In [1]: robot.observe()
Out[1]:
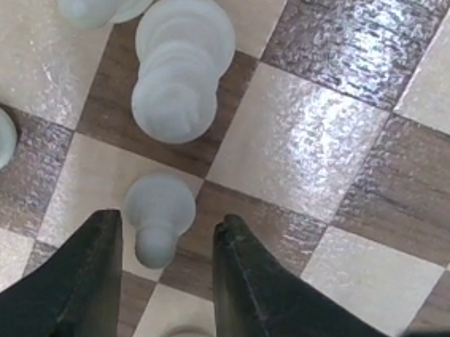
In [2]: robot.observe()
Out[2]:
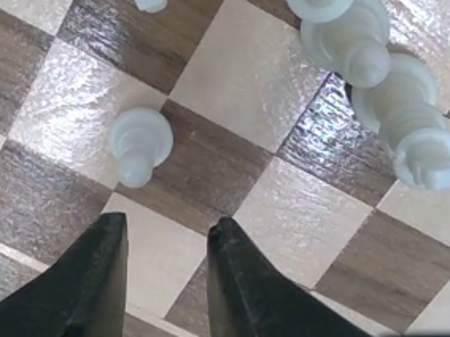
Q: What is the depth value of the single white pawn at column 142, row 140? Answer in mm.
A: 172 millimeters from the camera.
